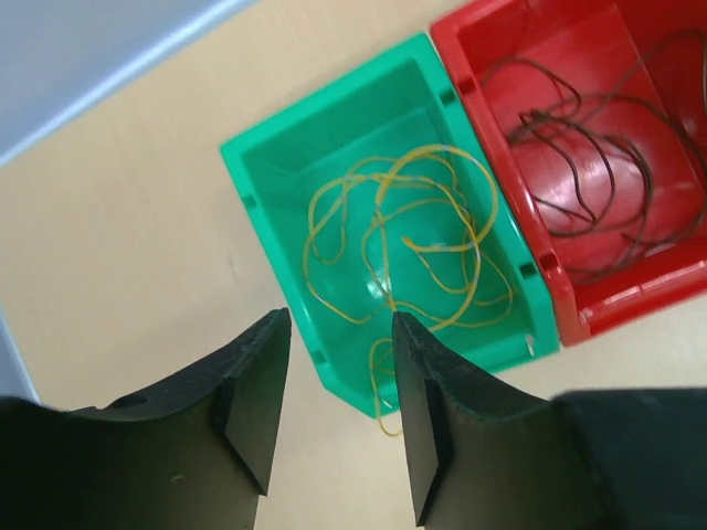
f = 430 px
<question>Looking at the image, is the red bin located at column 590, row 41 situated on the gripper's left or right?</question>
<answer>Right.</answer>
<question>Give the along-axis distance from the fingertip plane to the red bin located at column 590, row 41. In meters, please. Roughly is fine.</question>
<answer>0.18 meters.</answer>
